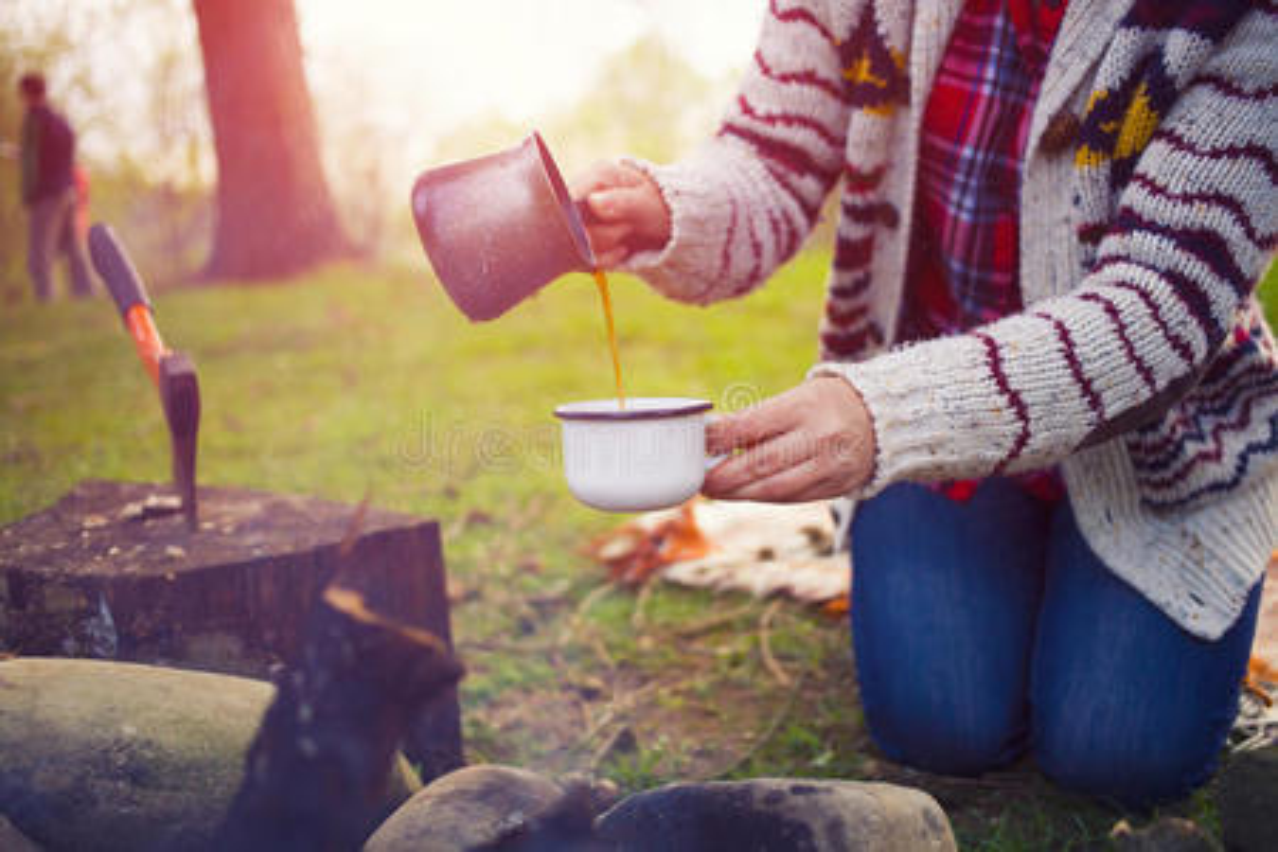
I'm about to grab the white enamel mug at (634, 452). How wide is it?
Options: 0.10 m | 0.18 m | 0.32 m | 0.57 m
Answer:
0.10 m
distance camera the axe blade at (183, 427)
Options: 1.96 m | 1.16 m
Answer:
1.16 m
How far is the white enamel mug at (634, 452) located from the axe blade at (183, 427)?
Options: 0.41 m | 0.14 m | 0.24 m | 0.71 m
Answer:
0.41 m
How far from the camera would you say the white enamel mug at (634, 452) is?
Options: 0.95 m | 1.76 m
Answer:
0.95 m
